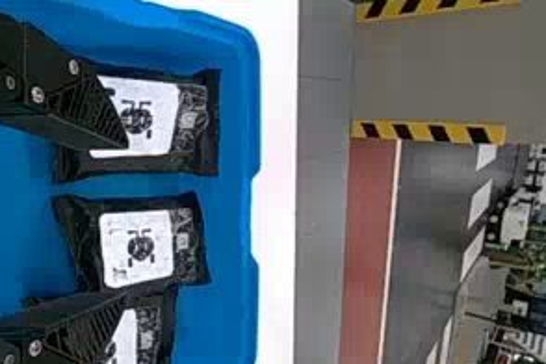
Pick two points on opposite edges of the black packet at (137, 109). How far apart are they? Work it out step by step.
Actual size ≈ 7.5 cm
Endpoints: (136, 171), (138, 69)
Size in pixels = √((138 − 136)² + (171 − 69)²) = 102 px
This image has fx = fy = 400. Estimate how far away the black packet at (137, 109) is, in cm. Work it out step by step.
Distance = focal length × actual size / size in pixels = 400 × 7.5 / 102 = 29.4 cm
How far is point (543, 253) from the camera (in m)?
7.924
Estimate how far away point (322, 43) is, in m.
1.989
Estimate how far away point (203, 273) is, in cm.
38.3
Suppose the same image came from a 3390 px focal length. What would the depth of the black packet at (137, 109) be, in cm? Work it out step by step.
Distance = focal length × actual size / size in pixels = 3390 × 7.5 / 102 = 249.3 cm
